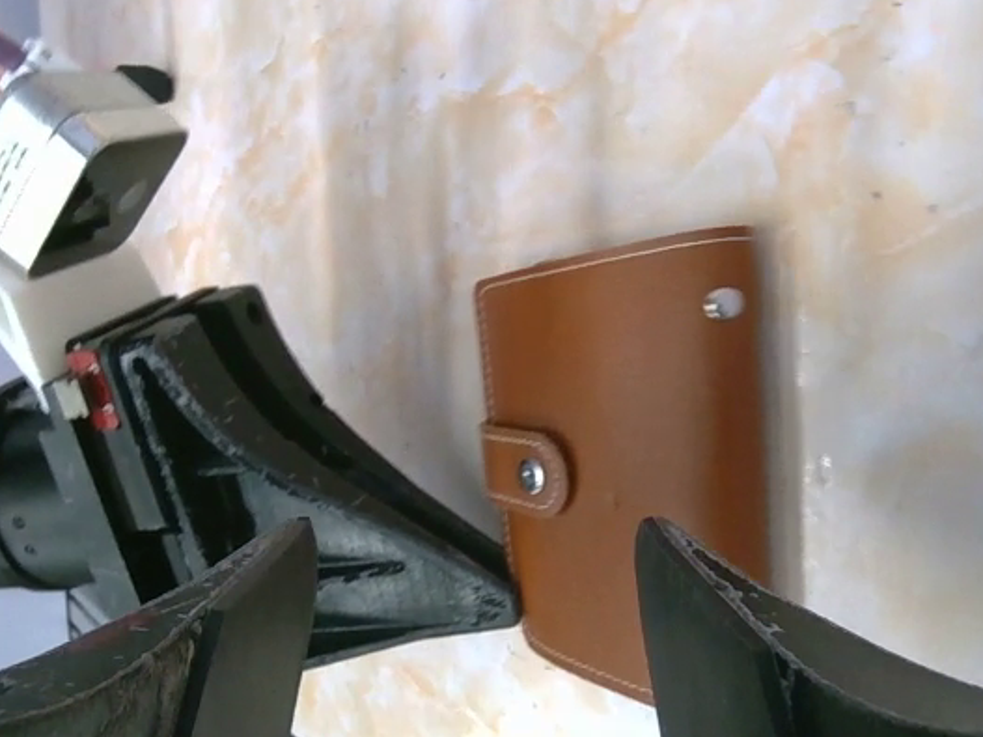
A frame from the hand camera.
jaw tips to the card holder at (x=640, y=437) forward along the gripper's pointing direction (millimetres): 33
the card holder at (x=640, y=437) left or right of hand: right
